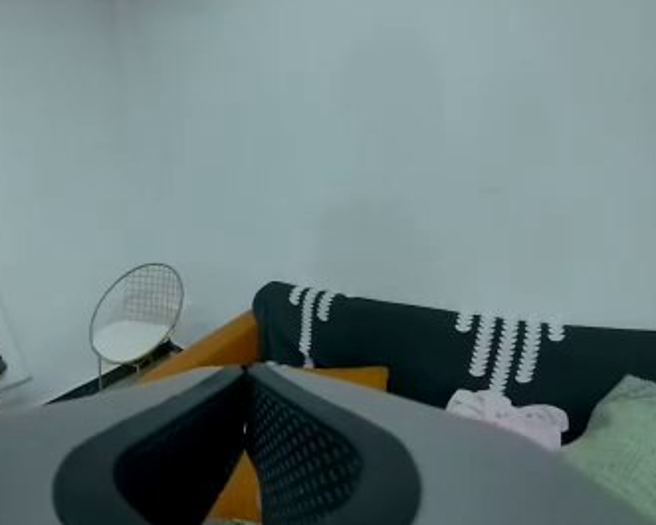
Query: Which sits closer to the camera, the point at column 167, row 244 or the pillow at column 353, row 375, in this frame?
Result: The pillow at column 353, row 375.
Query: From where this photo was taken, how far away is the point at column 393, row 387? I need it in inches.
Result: 44.9 in.
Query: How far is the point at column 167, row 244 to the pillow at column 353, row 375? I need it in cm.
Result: 132.2 cm.
